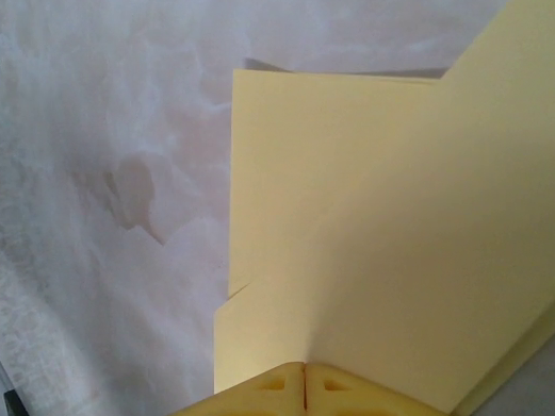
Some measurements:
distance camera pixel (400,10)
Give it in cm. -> 6.4 centimeters.
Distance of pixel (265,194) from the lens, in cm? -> Approximately 9.5 centimeters.
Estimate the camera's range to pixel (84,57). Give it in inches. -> It's about 6.2 inches away.
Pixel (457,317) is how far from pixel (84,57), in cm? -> Around 15.2 centimeters.
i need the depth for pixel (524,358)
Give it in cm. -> Around 5.7 centimeters.
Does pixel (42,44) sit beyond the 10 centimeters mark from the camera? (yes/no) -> yes
